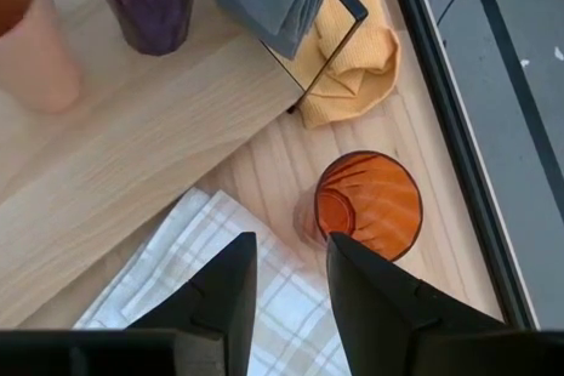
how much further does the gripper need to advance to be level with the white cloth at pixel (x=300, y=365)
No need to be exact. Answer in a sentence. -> Only counting the approach direction, the white cloth at pixel (x=300, y=365) is forward of the fingertip plane by 18 cm.
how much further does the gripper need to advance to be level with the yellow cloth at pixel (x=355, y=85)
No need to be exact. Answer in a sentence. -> Only counting the approach direction, the yellow cloth at pixel (x=355, y=85) is forward of the fingertip plane by 35 cm.
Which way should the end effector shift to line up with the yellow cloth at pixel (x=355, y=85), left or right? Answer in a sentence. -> Compared with the jaws, the yellow cloth at pixel (x=355, y=85) is off to the right.
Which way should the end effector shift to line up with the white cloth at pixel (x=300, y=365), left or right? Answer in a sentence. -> In the photo, the white cloth at pixel (x=300, y=365) is found to the right of the gripper.
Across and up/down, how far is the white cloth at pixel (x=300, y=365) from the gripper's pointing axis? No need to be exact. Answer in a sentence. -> Aligning the claw with the white cloth at pixel (x=300, y=365) in the gripper's own frame takes 3 cm right and 23 cm down.
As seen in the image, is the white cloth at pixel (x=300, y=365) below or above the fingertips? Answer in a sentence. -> In the image, the white cloth at pixel (x=300, y=365) is below the fingertips.
